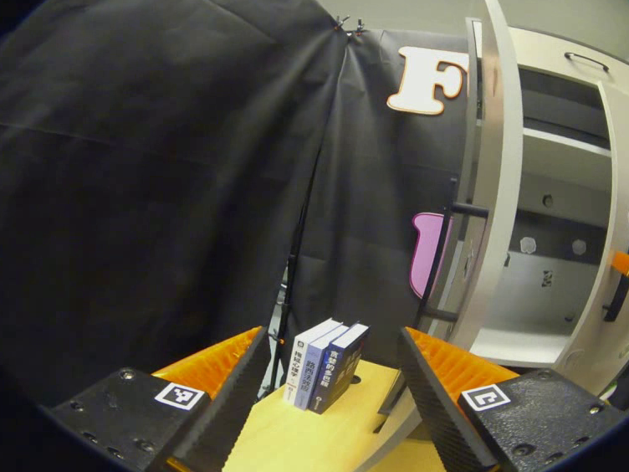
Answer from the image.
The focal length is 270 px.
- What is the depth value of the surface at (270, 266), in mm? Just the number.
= 656
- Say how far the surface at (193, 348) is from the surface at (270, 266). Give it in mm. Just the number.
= 315
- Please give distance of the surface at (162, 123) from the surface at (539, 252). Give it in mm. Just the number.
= 857
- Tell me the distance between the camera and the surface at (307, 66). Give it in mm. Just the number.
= 568
